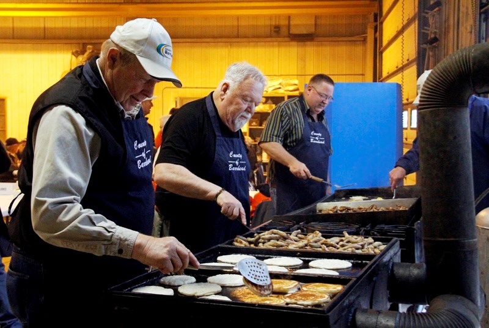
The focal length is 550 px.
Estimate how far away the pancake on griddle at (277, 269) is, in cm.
213.2
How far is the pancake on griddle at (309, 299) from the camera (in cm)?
170.0
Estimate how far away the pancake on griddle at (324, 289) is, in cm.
181.4
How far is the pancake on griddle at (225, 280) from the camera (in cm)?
191.4
